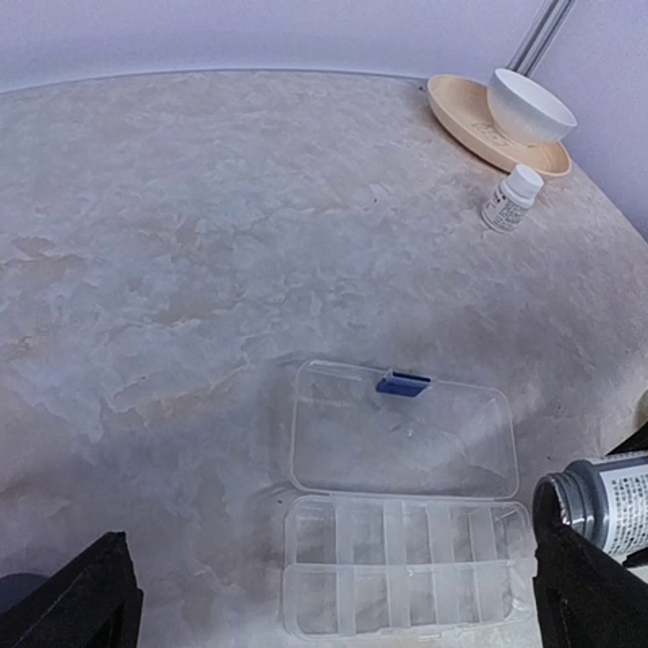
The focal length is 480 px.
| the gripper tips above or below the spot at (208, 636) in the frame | above |
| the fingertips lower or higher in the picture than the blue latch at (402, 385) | lower |
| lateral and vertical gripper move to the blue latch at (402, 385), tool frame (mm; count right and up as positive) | (40, -58) |
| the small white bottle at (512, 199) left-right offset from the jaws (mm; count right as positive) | 156 |
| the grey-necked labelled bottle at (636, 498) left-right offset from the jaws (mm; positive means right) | 137 |
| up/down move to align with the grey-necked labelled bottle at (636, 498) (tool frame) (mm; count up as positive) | -60 |
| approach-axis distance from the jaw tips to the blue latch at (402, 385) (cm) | 15.7 |
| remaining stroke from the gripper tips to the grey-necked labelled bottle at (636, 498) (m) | 0.059 |
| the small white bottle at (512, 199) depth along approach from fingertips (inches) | 12.6 |
